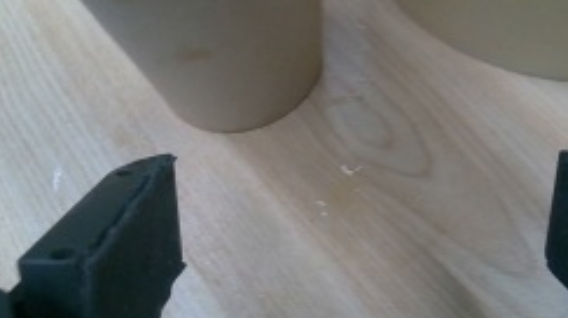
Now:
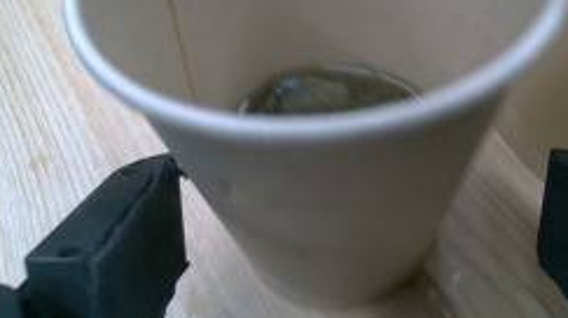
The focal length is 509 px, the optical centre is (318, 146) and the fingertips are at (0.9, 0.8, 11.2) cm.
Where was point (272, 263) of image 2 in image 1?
[164, 79]
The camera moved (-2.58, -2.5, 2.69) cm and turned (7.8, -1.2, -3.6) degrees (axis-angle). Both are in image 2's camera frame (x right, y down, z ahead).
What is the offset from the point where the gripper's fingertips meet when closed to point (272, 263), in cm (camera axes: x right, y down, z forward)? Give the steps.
Match in image 1: (164, 79)
Lens distortion: small
Without the rotation = (164, 79) rotated by (-7.8, 1.2, 3.6) degrees = (179, 140)
Disparity in y = 140 - 263 = -123 px
Pixels from centre = 140 - 146 = -6 px
Depth = (focal length * move down - pixels from centre * move ahead) / disparity = (509 * (-2.5) - (-6) * 2.69) / (-123) = (-1272.5 - (-16.14)) / (-123) = -1256.36 / (-123) = 10.2 cm
Right of the camera = (x - centre x) * depth / focal length = (272 - 318) * 10.2 / 509 = -0.9 cm
Down from the camera = (y - centre y) * depth / focal length = (263 - 146) * 10.2 / 509 = 2.3 cm
Offset = (right, down, depth) - fingertips = (-0.9, 2.3, 10.2) - (0.9, 0.8, 11.2) = (-1.8, 1.5, -1.0) cm
Between the fingers? maybe
